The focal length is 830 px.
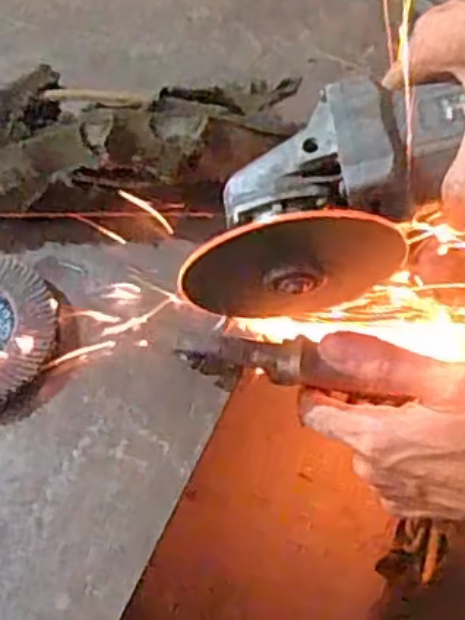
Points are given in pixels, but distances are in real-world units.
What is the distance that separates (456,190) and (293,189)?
0.234 feet

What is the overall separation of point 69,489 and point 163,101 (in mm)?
212

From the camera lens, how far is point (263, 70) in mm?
549

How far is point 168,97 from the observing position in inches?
18.08

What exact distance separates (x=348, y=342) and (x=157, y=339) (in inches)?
4.03

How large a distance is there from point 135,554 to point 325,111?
223mm

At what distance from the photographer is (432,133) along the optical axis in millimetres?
376

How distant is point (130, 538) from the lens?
15.13 inches

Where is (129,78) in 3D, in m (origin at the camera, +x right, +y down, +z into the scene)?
(-0.068, -0.151, 0.546)

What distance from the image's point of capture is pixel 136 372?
428 mm

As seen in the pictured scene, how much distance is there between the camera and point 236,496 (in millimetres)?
576

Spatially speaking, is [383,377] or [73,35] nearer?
[383,377]

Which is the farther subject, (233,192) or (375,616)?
(375,616)

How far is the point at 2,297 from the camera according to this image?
0.45m

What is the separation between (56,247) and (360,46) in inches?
9.66

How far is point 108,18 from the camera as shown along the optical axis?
571 mm

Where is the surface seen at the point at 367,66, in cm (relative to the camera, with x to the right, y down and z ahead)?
(8.8, -15.9, 55.2)

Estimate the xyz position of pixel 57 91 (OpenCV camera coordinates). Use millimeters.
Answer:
(-96, -120, 456)

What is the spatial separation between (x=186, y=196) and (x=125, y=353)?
4.14 inches

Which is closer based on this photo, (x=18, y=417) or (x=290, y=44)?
(x=18, y=417)

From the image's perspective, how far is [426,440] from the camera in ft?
1.30
